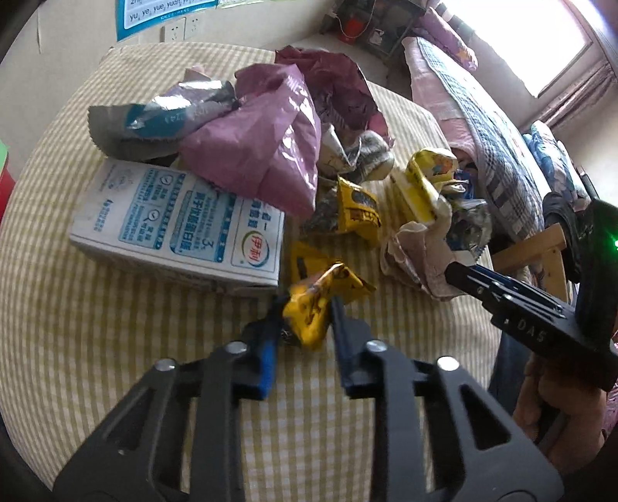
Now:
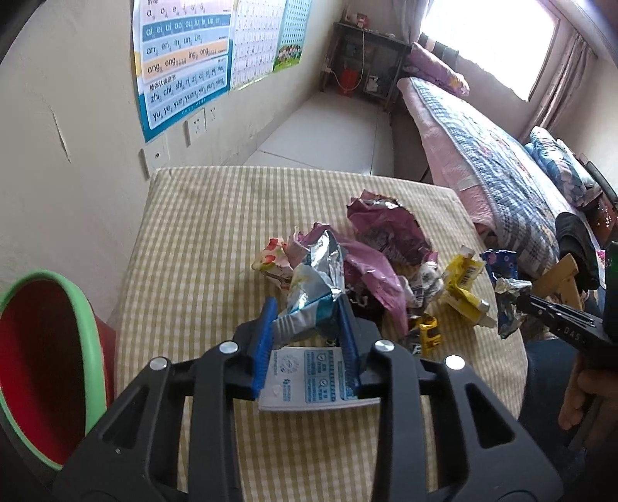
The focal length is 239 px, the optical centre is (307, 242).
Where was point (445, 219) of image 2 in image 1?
[415, 127]
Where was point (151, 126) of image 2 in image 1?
[126, 26]
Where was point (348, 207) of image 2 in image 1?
[278, 53]
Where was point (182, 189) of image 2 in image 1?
[125, 58]
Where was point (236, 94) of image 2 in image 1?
[224, 11]
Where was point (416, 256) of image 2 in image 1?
[359, 120]
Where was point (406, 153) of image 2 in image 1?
hidden
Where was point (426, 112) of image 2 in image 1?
[422, 62]
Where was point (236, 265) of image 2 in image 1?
hidden
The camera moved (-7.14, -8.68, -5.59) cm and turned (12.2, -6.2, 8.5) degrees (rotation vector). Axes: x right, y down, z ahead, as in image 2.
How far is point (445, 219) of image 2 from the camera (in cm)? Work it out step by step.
Same point in image 1: (415, 127)
Lens distortion: too large to triangulate
Depth by eye ≈ 36.2 cm
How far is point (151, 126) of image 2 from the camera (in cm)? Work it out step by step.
Same point in image 1: (126, 26)
Lens distortion: too large to triangulate
Depth by eye ≈ 42.3 cm
